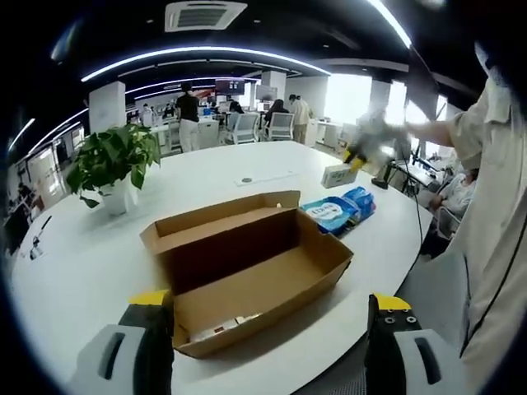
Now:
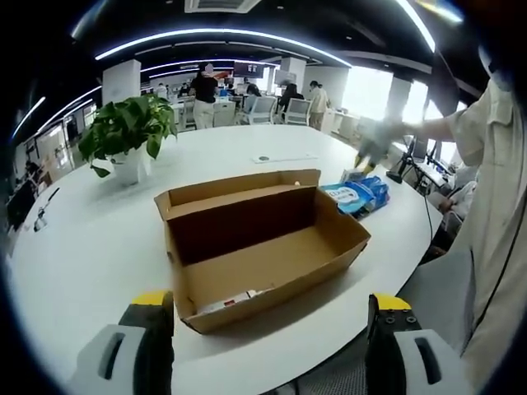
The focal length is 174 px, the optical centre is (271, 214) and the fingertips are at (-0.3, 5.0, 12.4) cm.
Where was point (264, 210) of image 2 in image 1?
[246, 237]
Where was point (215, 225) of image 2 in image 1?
[200, 255]
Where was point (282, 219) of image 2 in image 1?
[265, 243]
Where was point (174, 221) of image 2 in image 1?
[162, 255]
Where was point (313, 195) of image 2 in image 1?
[294, 217]
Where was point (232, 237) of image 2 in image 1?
[219, 265]
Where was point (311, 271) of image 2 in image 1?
[296, 295]
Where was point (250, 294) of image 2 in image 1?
[238, 321]
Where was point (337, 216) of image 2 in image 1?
[319, 236]
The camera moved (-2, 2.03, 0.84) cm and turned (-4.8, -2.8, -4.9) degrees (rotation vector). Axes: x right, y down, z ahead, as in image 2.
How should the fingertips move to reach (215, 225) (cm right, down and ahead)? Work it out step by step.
In image 1: (200, 255)
Lens distortion: too large to triangulate
Depth ~ 27.6 cm
Right of the camera ~ -9.3 cm
Down from the camera ~ 1.7 cm
From the fingertips = (right, down, depth) - fingertips = (-9.3, 1.7, 27.6) - (-0.3, 5.0, 12.4) = (-9.0, -3.3, 15.2) cm
Is that point where the fingertips would close? no
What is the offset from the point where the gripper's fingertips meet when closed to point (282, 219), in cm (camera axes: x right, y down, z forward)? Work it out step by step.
In image 1: (265, 243)
Lens distortion: small
Corrected for the turn = (265, 243) rotated by (4.8, 2.8, 4.9) degrees = (272, 228)
Parallax in x = 272 - 282 = -10 px
Pixels from centre = 272 - 271 = 1 px
Depth = (focal length * move right - pixels from centre * move ahead) / parallax = (174 * (-2) - 1 * 0.84) / (-10) = (-348 - 0.84) / (-10) = -348.84 / (-10) = 34.9 cm
Right of the camera = (x - centre x) * depth / focal length = (282 - 271) * 34.9 / 174 = 2.2 cm
Down from the camera = (y - centre y) * depth / focal length = (219 - 214) * 34.9 / 174 = 1.0 cm
From the fingertips = (right, down, depth) - fingertips = (2.2, 1.0, 34.9) - (-0.3, 5.0, 12.4) = (2.5, -4.0, 22.5) cm
Is that point where the fingertips would close? no
